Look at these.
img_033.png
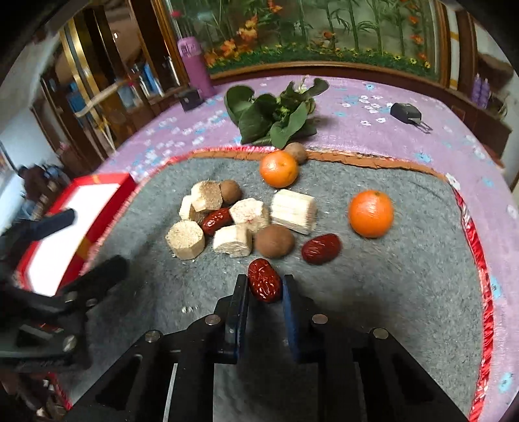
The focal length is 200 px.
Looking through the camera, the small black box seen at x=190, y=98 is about 44.0cm away.
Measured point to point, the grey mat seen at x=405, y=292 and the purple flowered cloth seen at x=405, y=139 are 23.5cm apart.
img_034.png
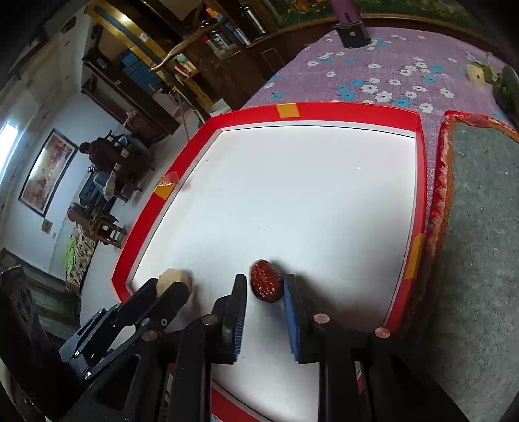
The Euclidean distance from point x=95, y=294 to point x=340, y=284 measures 357.9cm.
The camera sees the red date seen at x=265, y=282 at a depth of 11.3cm.
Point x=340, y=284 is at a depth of 11.4cm.
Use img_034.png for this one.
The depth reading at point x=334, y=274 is 11.9cm.
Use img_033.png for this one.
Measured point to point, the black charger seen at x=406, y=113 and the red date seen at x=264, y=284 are 35.8cm apart.
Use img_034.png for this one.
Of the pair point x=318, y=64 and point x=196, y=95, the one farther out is point x=196, y=95.
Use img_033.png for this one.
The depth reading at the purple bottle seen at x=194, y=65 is 41.5cm.
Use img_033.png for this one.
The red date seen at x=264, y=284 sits 11.1cm from the camera.
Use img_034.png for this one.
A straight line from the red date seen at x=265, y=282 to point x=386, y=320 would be 7.7cm long.
